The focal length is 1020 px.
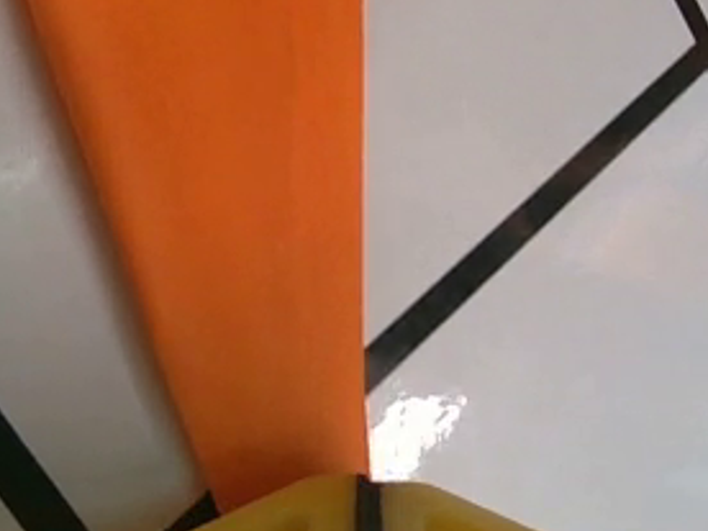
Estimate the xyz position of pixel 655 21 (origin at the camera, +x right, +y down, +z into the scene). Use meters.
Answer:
(0.039, -0.031, 0.128)

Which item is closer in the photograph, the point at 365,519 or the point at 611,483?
the point at 365,519

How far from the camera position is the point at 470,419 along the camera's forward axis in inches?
4.34

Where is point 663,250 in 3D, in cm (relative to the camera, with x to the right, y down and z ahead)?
(3.9, -0.2, 12.7)

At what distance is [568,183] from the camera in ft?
0.39

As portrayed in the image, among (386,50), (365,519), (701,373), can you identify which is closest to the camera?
(365,519)

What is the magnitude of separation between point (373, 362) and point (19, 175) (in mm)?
40

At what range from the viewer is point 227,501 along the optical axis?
0.09m

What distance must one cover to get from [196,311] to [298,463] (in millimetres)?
18

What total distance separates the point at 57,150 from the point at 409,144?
0.122 feet

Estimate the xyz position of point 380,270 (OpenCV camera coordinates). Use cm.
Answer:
(0.3, 0.0, 10.5)

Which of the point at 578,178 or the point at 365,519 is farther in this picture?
the point at 578,178

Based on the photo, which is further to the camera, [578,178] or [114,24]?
[578,178]

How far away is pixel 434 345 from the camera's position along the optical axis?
0.354 ft

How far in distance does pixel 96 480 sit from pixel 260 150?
33 millimetres

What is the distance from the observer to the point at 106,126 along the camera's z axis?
88 millimetres

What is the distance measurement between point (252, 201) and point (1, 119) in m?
0.02

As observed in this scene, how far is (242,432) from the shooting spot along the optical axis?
9.5 centimetres

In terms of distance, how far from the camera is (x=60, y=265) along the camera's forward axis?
0.287ft

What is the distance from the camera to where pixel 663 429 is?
126 mm

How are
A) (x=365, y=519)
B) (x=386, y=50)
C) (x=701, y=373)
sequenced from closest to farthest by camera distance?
(x=365, y=519) → (x=386, y=50) → (x=701, y=373)

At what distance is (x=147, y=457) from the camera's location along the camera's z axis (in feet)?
0.30
